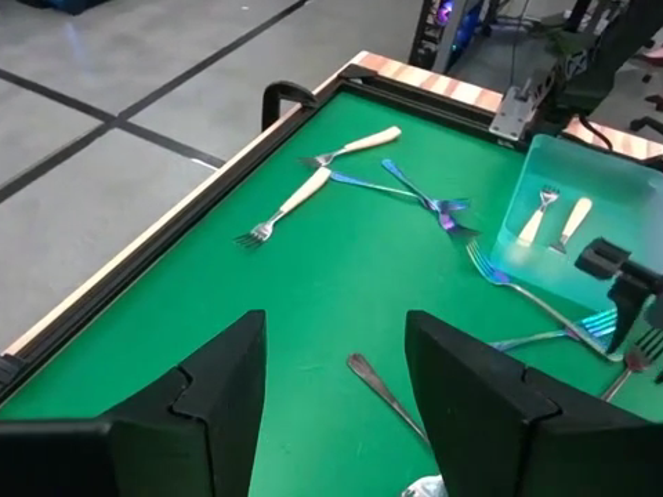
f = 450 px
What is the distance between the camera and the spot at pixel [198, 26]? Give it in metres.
2.904
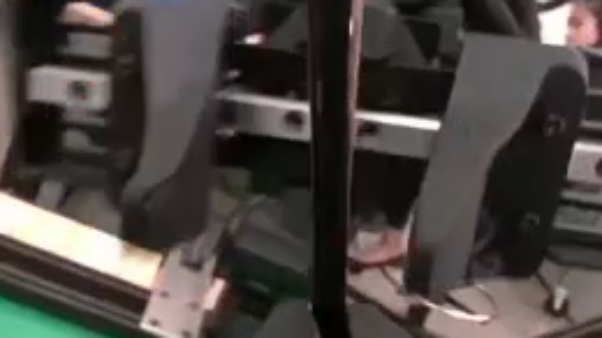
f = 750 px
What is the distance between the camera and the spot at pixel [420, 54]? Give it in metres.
0.207
